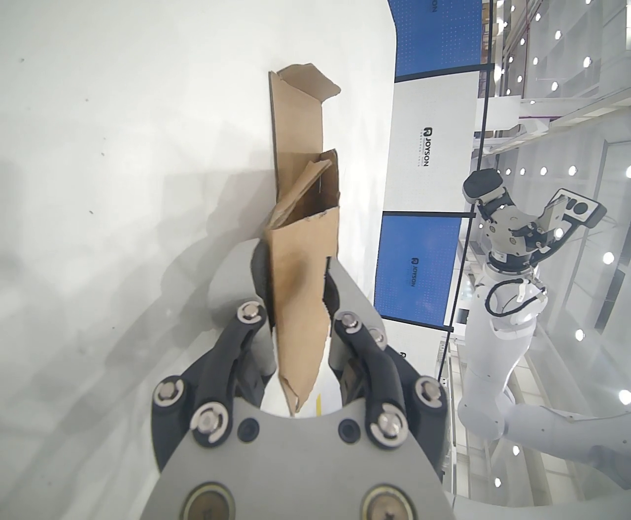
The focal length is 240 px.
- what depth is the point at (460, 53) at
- 211 centimeters.
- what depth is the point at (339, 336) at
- 8 centimeters.
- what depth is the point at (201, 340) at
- 12 centimeters.
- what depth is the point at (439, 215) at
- 267 centimeters.
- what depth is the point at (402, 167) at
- 272 centimeters.
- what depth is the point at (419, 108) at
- 244 centimeters.
